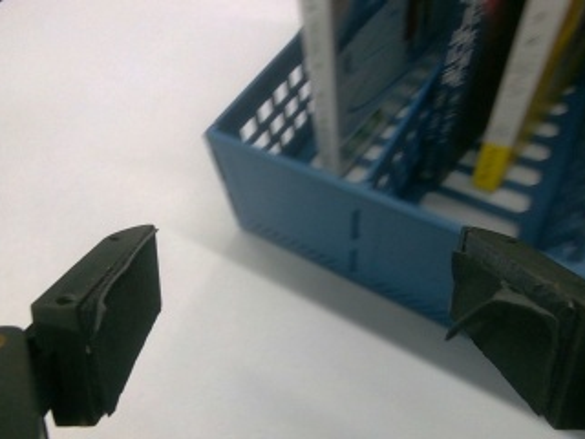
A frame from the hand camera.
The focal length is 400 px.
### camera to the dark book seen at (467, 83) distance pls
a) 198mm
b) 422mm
a

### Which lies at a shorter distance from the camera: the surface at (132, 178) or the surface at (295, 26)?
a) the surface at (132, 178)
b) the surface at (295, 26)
a

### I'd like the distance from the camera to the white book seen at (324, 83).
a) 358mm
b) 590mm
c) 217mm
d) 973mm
c

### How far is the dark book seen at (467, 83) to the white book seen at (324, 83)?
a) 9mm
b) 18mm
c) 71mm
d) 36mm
c

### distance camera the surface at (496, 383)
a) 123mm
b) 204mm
b

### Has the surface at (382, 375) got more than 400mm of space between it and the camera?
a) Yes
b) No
b

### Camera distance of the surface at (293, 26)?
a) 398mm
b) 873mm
a

